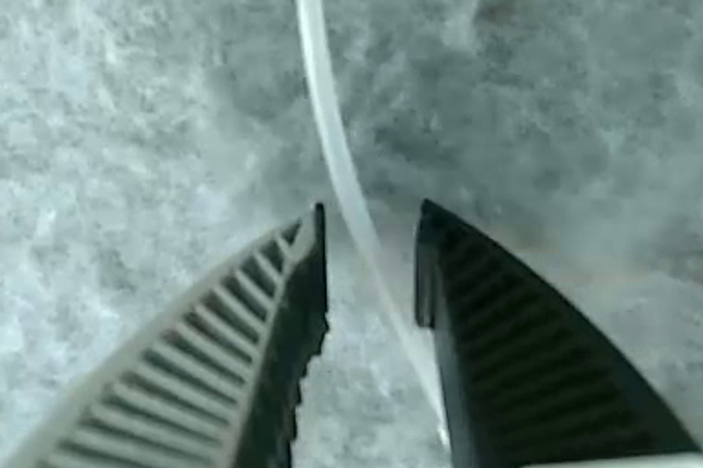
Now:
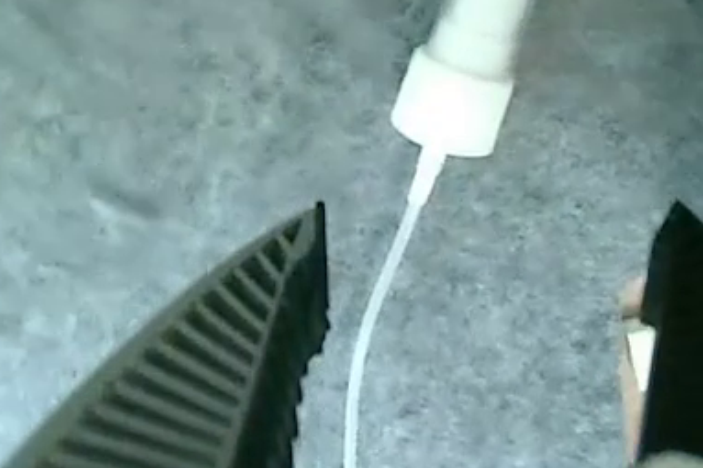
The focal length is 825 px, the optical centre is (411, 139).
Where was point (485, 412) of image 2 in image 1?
out of view
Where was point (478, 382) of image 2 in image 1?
out of view
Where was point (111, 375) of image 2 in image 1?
on the gripper
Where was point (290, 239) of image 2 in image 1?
on the gripper
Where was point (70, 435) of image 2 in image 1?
on the gripper
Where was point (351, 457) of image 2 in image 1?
out of view
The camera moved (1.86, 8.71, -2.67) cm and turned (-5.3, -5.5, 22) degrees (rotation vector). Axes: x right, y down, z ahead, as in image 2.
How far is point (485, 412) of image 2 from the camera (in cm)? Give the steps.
Match in image 1: out of view, so can't triangulate
Depth by eye ≈ 22.3 cm
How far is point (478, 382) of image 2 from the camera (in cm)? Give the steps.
Match in image 1: out of view, so can't triangulate
Depth by eye ≈ 21.9 cm
